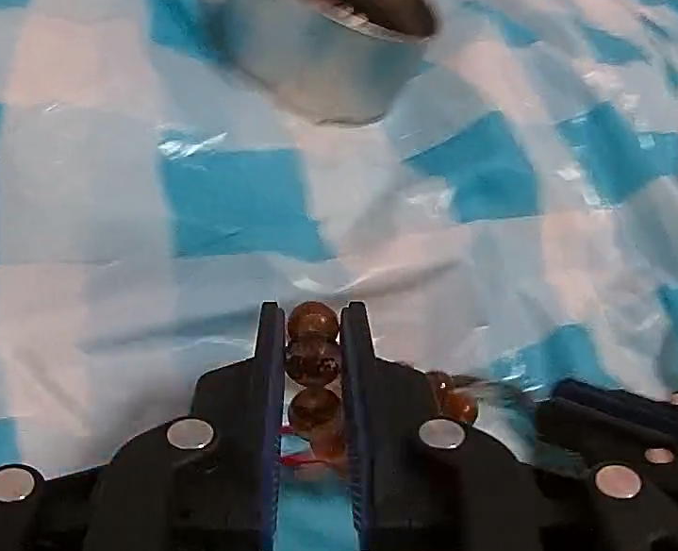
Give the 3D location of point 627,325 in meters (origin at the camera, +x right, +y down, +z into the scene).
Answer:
(0.132, 0.027, 0.245)

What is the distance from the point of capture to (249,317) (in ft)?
0.576

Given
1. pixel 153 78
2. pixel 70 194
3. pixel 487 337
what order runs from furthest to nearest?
pixel 487 337, pixel 153 78, pixel 70 194

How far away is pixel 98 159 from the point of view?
170mm

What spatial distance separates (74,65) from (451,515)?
185 millimetres

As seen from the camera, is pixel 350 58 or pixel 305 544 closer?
pixel 305 544

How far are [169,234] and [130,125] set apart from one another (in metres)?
0.042

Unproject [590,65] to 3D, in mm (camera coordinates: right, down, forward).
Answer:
(160, -125, 322)

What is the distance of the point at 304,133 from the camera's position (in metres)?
0.228

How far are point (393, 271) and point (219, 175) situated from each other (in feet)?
0.223

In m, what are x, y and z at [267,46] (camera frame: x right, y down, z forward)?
(-0.029, -0.093, 0.223)

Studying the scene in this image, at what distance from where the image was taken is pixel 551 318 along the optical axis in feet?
0.771

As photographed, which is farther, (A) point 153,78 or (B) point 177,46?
(B) point 177,46

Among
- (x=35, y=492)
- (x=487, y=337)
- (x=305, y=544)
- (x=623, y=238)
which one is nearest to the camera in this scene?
(x=35, y=492)

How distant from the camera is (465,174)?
232 mm

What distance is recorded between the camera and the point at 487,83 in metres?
0.279

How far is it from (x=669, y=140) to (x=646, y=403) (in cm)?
21.3

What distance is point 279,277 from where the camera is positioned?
0.179m

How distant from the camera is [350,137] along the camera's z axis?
247 mm

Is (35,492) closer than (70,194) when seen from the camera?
Yes

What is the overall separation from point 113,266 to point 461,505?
0.131 meters

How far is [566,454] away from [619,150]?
0.572ft

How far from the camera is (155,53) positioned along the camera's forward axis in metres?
0.210
